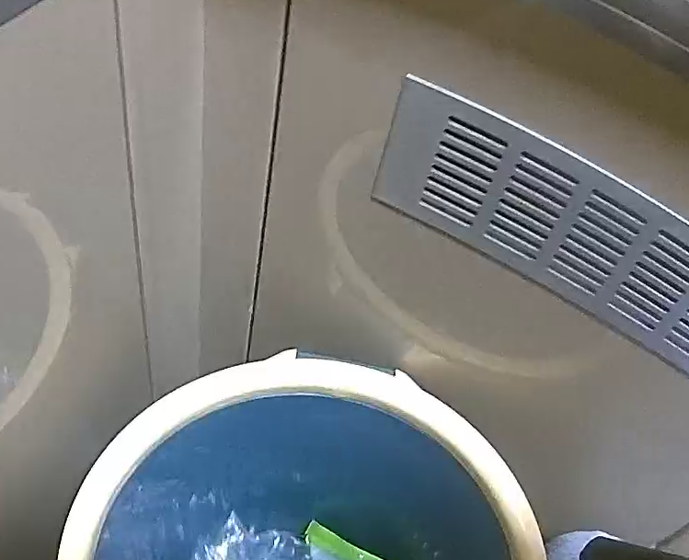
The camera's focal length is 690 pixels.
How much farther the surface at [197, 72] is than the surface at [46, 133] from the camera: 3.9 in.
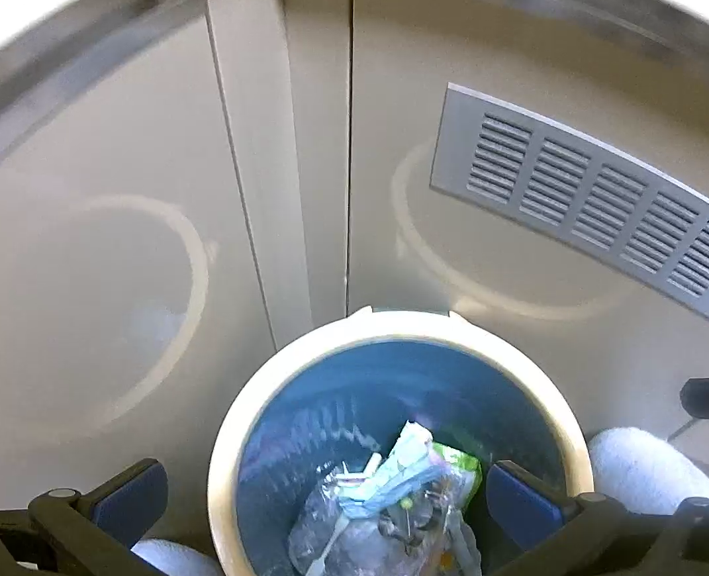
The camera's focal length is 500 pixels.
How much farther the surface at [302, 295] is than the surface at [57, 317] from the camera: 11.6 in.
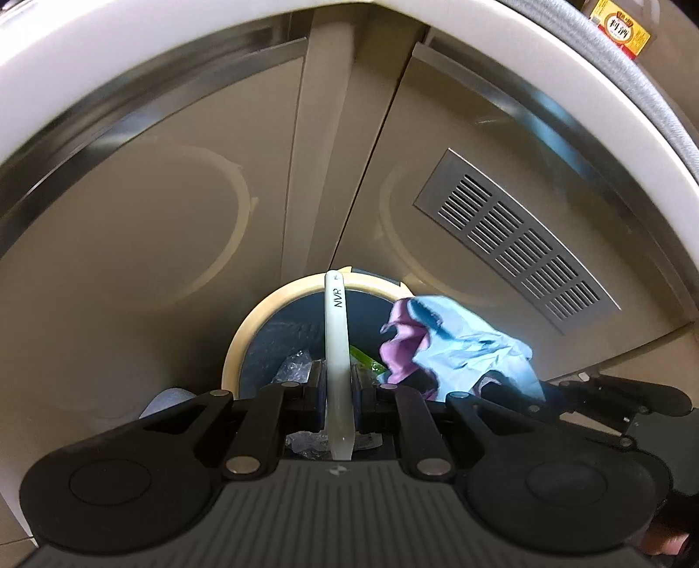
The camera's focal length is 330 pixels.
How much farther the surface at [613, 341] is than the surface at [597, 148] from the camera: 3.9 in.
